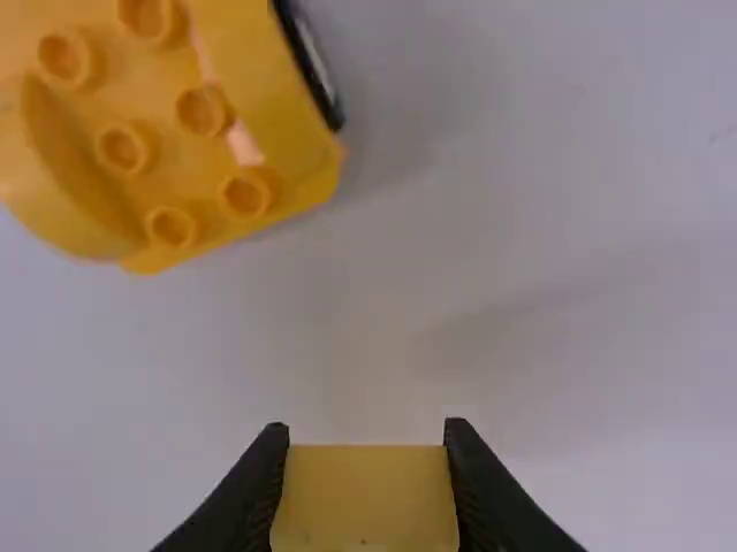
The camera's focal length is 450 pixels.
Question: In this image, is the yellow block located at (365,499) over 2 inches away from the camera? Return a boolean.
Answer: true

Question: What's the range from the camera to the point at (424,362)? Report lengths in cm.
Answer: 12.7 centimetres

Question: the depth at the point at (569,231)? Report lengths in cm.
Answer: 10.9 centimetres

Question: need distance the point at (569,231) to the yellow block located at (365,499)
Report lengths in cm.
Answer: 7.7 centimetres

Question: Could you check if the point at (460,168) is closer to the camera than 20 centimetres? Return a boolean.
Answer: true

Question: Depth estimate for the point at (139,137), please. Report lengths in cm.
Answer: 7.5 centimetres

